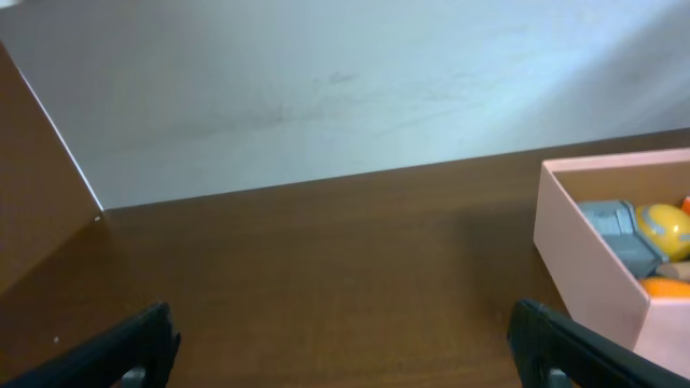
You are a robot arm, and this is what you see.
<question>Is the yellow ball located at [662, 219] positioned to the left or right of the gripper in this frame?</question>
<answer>right</answer>
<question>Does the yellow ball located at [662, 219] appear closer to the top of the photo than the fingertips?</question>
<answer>yes</answer>
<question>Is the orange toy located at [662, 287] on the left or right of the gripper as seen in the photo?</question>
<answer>right</answer>
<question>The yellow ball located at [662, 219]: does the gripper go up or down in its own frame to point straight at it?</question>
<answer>down</answer>
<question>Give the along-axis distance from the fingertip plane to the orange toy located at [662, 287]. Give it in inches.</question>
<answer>approx. 5.0 inches</answer>
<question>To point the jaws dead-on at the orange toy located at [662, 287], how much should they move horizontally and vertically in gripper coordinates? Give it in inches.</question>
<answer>right: 9.1 inches; down: 3.9 inches</answer>
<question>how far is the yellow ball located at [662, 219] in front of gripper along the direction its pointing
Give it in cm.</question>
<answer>approx. 20.5 centimeters</answer>
